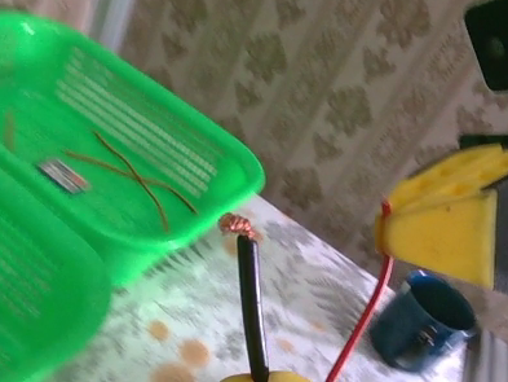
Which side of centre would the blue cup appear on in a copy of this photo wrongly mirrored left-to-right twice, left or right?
right
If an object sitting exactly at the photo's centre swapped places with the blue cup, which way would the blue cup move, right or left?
left
